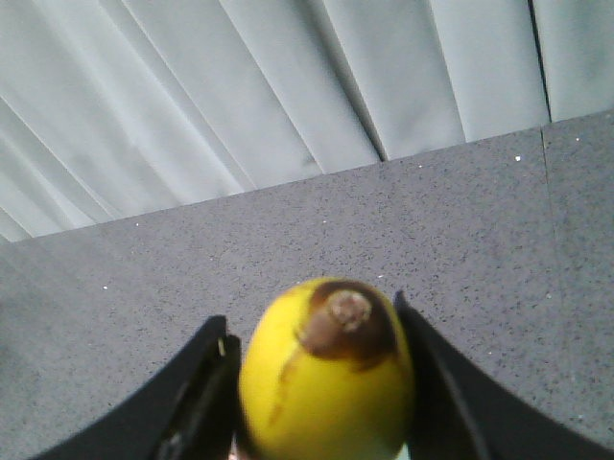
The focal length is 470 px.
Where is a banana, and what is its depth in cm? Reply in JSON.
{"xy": [327, 388], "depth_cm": 8.0}
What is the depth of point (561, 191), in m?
0.447
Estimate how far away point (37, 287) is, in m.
0.797
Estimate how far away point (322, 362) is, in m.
0.080
